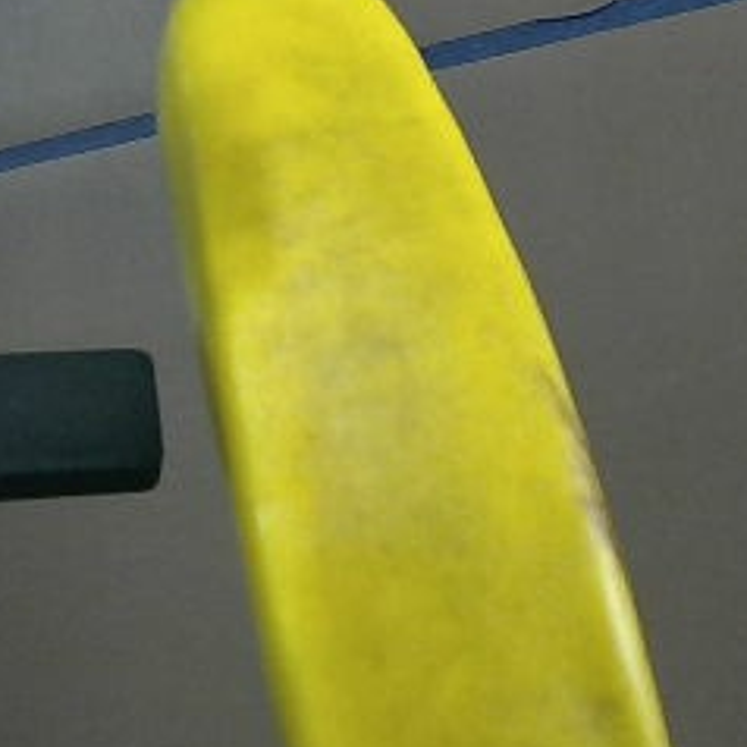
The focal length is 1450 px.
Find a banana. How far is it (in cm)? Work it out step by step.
Pixel: (453, 641)
Endpoints: (243, 538), (587, 452)
Size in the image = √((587 - 243)² + (538 - 452)²) = 355 px
True size ≈ 3.3 cm
Depth = focal length · true size / size in the image = 1450 · 3.3 / 355 = 13.5 cm
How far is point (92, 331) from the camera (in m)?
0.554
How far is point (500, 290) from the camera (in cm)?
14.5
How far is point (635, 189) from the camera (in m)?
0.448
